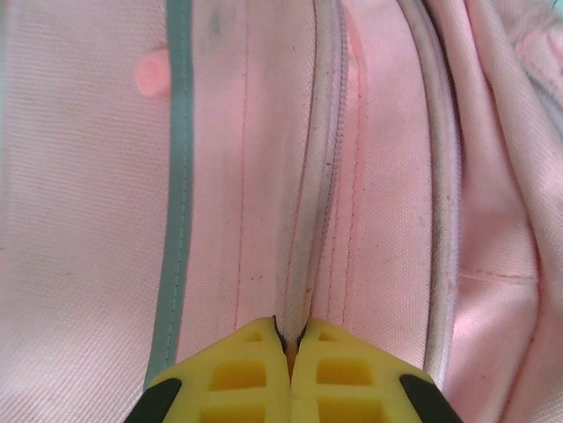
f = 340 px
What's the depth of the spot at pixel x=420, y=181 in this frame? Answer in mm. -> 115 millimetres
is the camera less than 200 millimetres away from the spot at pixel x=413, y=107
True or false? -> true
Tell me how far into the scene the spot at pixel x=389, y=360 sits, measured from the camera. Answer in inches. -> 2.7 inches
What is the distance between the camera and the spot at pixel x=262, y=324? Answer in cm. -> 8.6 centimetres
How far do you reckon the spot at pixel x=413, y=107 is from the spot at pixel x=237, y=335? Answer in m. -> 0.094 metres
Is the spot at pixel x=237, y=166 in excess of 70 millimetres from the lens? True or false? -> true
